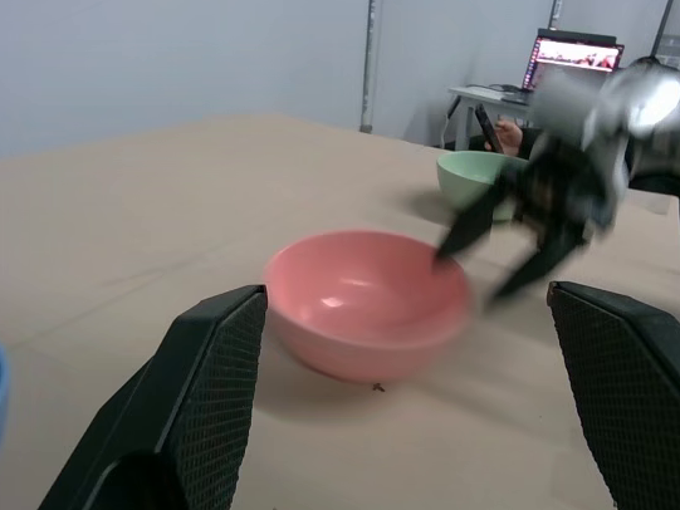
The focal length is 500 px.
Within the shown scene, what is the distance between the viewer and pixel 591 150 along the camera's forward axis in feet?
0.891

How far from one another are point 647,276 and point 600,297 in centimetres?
44.9

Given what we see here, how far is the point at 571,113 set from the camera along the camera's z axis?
26.5 cm

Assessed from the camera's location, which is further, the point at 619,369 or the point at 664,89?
the point at 664,89

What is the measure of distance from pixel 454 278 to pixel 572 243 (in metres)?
0.076

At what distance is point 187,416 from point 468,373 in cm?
27.6

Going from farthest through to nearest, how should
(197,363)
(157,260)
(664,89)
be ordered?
(157,260) > (664,89) > (197,363)

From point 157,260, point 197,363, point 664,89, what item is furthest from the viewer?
point 157,260

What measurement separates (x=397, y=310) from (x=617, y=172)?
0.165 metres

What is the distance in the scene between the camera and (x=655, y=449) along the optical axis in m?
0.065

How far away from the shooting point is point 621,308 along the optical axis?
3.00 inches

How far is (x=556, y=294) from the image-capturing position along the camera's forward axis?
101 millimetres

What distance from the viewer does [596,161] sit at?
0.276 metres

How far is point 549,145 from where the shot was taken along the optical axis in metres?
0.289

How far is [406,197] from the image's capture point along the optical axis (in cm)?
60.7

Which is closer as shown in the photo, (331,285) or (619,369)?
(619,369)

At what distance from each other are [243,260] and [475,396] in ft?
0.759

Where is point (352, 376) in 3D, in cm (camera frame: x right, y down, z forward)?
(0.7, 6.9, 28.1)

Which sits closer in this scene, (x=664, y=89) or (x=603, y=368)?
(x=603, y=368)

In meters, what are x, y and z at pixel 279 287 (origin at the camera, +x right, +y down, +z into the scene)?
(-0.039, 0.021, 0.327)

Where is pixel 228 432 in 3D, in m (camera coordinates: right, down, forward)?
(-0.017, 0.027, 0.076)

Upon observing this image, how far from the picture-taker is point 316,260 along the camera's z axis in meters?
0.360

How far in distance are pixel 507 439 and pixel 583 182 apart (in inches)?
6.01
